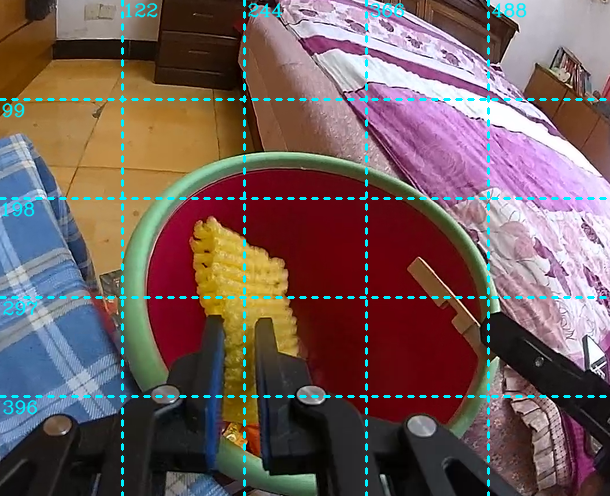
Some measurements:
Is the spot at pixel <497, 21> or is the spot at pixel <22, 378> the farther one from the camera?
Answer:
spot at pixel <497, 21>
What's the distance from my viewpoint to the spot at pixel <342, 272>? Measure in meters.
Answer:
0.344
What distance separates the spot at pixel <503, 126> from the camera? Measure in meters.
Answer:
1.022
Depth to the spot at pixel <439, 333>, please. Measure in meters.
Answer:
0.265
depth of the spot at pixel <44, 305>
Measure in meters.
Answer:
0.159
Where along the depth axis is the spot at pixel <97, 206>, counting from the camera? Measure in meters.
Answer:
0.921
